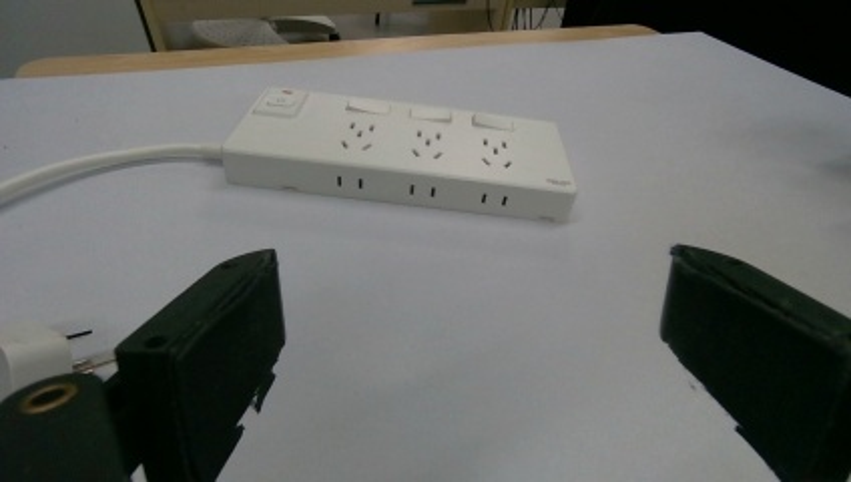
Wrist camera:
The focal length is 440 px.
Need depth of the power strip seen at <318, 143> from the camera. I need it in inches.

10.6

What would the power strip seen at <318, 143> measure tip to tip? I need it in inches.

8.3

